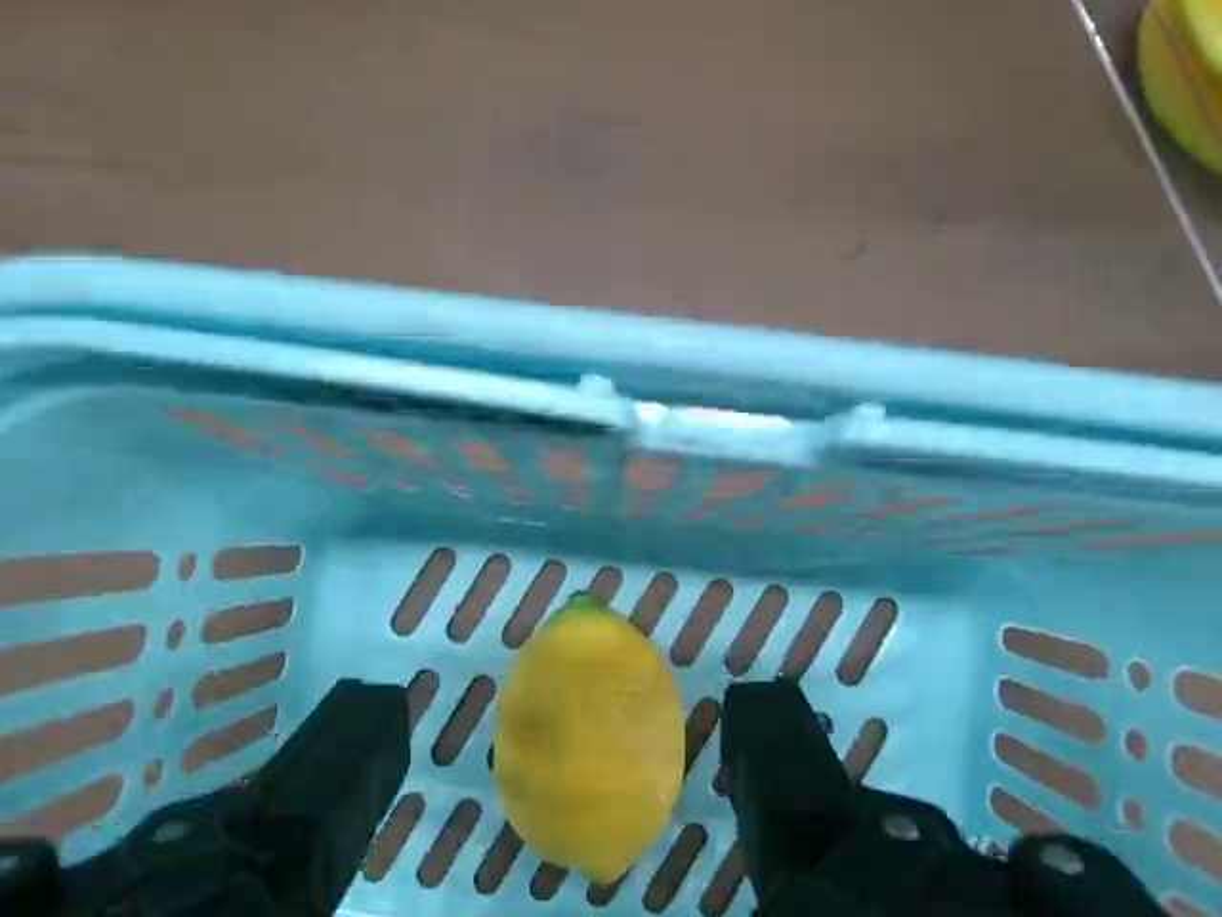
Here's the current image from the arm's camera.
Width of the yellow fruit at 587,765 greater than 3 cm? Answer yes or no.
Yes

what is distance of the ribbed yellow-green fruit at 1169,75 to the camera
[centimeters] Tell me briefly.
The ribbed yellow-green fruit at 1169,75 appears at a camera distance of 28.1 cm.

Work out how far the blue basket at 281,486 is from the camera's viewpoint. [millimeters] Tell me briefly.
The blue basket at 281,486 is at a depth of 239 mm.

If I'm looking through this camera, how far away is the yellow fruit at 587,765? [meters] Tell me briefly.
Along the camera's viewing axis, the yellow fruit at 587,765 is 0.228 m out.

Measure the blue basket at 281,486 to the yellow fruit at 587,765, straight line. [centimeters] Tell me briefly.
The blue basket at 281,486 and the yellow fruit at 587,765 are 13.2 cm apart.

